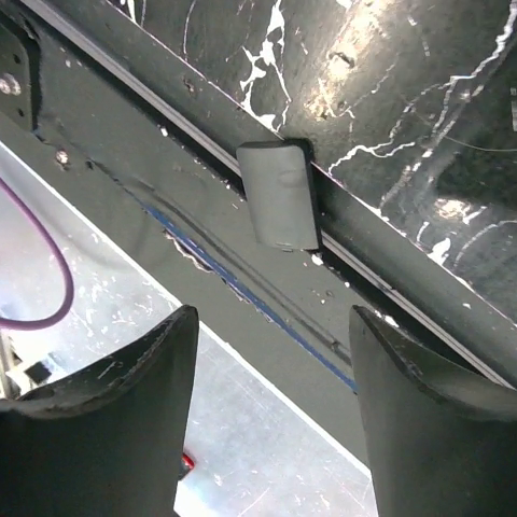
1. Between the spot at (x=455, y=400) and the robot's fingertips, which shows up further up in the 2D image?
The robot's fingertips.
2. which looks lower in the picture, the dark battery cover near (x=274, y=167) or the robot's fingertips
The robot's fingertips.
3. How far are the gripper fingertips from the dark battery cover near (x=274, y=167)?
Roughly 8.5 centimetres.
